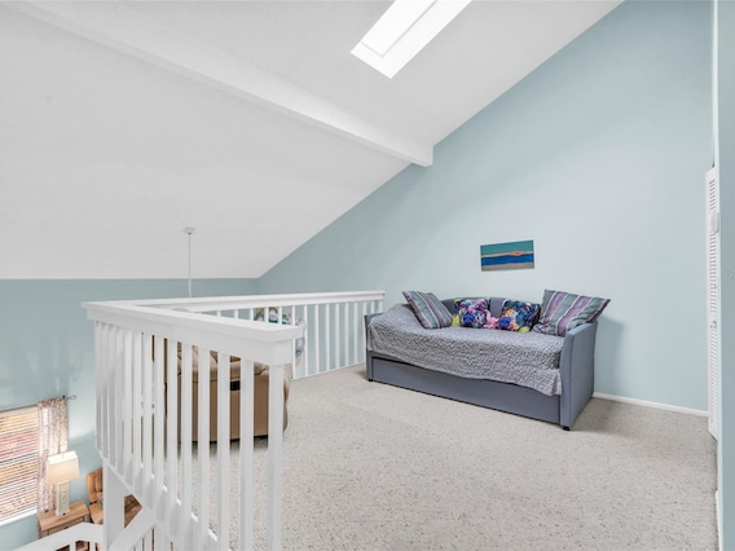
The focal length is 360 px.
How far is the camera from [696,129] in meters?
2.62

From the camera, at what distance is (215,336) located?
3.48 feet

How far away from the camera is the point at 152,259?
445 centimetres

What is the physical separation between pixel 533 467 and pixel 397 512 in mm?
786

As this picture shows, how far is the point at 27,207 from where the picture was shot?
3.09m

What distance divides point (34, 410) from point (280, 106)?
15.6 feet

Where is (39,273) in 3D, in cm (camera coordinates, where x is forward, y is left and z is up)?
(395, 371, 2)

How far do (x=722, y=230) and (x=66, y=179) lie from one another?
161 inches

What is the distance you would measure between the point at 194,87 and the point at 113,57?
1.66ft

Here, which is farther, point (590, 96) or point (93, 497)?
point (93, 497)

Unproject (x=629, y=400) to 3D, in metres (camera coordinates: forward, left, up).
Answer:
(2.85, -2.02, -0.97)

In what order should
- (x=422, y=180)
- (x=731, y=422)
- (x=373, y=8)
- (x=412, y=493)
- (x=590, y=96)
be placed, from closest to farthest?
(x=731, y=422)
(x=412, y=493)
(x=373, y=8)
(x=590, y=96)
(x=422, y=180)

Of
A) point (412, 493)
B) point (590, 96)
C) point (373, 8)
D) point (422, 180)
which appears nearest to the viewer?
point (412, 493)

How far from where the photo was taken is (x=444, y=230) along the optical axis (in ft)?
12.9

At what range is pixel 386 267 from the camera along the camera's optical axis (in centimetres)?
441

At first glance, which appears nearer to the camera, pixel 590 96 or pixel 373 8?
pixel 373 8

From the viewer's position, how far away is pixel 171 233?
13.5ft

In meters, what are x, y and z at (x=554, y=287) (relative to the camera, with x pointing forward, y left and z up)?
(3.21, -1.64, -0.11)

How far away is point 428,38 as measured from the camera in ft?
9.08

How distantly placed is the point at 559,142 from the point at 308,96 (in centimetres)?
220

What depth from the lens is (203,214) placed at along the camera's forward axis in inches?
156

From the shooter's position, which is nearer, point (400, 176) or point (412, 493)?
point (412, 493)

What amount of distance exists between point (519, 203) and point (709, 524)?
258cm
